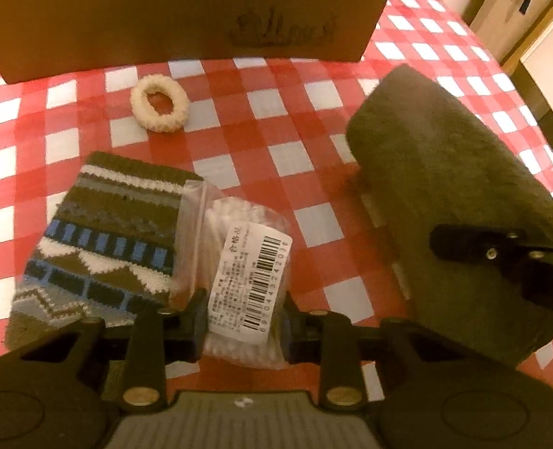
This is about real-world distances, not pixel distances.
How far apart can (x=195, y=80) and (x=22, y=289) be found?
0.20 meters

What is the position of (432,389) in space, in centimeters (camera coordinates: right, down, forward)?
(3.3, 3.4, 6.1)

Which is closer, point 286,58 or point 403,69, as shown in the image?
point 403,69

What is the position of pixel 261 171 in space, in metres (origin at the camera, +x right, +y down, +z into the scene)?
(-0.010, -0.037, 0.239)

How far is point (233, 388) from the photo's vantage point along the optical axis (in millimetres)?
178

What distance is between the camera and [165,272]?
177 mm

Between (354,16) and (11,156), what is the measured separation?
299 mm

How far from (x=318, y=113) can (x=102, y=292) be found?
0.21 meters

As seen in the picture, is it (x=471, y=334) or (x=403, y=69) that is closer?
(x=471, y=334)

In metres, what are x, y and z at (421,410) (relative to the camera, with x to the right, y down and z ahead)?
(0.028, 0.035, 0.055)

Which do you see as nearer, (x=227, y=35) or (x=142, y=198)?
(x=142, y=198)

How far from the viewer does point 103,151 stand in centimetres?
22.3

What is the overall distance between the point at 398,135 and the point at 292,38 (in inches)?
5.61

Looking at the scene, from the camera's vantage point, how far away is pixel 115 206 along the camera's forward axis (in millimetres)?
190

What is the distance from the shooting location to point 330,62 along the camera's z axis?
0.966 feet

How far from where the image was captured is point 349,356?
7.8 cm

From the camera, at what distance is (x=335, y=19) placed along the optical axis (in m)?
0.25

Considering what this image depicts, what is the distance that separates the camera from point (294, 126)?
0.26 m

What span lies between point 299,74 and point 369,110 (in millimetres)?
108

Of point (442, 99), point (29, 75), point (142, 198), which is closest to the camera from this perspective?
point (442, 99)

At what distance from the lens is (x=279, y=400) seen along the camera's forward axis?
0.06 metres

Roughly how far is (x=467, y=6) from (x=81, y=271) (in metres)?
1.15

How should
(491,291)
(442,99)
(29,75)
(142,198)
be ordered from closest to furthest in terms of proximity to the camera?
(491,291), (442,99), (142,198), (29,75)
